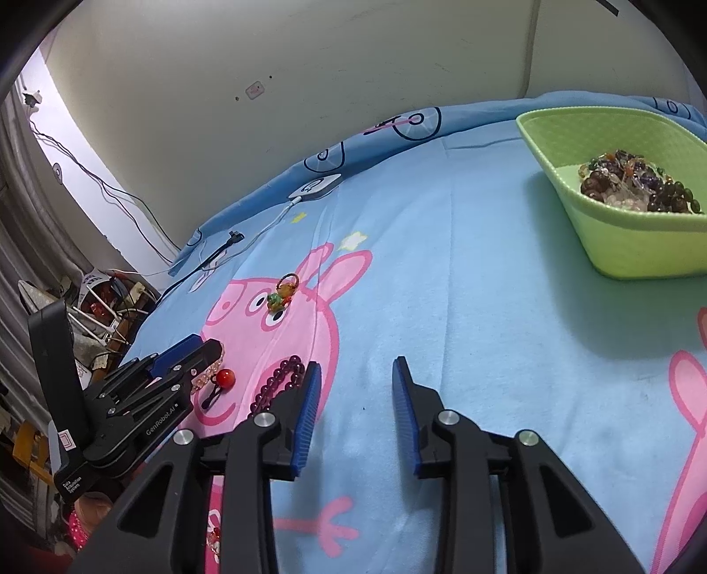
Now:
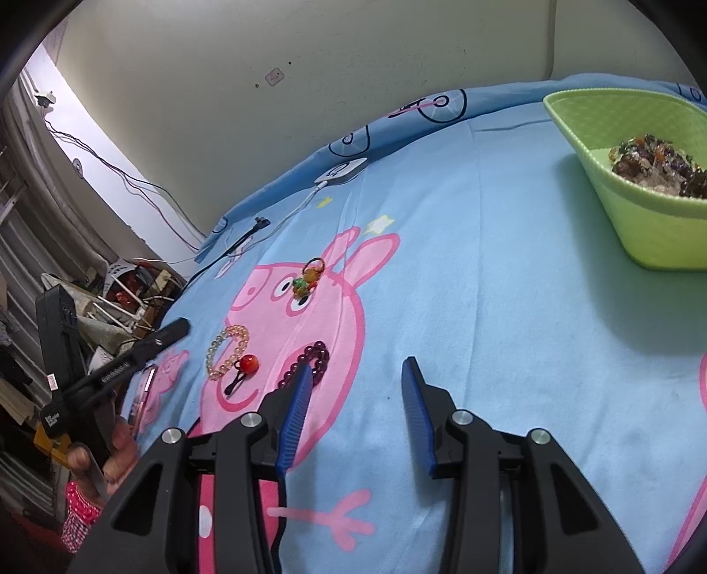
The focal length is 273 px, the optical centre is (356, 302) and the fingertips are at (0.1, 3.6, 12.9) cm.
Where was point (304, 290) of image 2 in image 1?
[279, 305]
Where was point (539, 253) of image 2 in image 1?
[508, 267]
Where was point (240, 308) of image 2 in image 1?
[215, 323]
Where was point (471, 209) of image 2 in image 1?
[443, 226]
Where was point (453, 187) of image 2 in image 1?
[425, 204]
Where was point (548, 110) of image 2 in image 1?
[520, 129]
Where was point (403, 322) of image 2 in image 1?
[377, 335]
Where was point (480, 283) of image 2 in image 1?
[451, 297]
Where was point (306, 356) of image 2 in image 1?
[282, 370]
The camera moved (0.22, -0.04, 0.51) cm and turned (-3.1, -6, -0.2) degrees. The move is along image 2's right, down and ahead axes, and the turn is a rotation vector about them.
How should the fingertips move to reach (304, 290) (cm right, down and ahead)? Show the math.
Match in image 1: (279, 305)
Lens distortion: small
Corrected for the turn = (279, 305) rotated by (3.1, 6, 0.2) degrees = (309, 290)
Parallax in x = 309 − 304 = 5 px, too small to triangulate
Estimated depth ≈ 22.1 cm
Right of the camera = (x − centre x) × depth / focal length = (304 − 356) × 22.1 / 273 = -4.2 cm
Down from the camera = (y − centre y) × depth / focal length = (290 − 302) × 22.1 / 273 = -1.0 cm
From the fingertips = (right, down, depth) − fingertips = (-4.2, -1.0, 22.1) − (0.1, 3.6, 12.9) = (-4.3, -4.6, 9.2) cm
Between the fingers? no
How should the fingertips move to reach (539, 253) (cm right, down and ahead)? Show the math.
Match in image 1: (508, 267)
Lens distortion: too large to triangulate
Estimated depth ≈ 12.1 cm
Right of the camera ≈ 9.8 cm
Down from the camera ≈ -2.6 cm
From the fingertips = (right, down, depth) − fingertips = (9.8, -2.6, 12.1) − (0.1, 3.6, 12.9) = (9.7, -6.2, -0.8) cm
Between the fingers? no
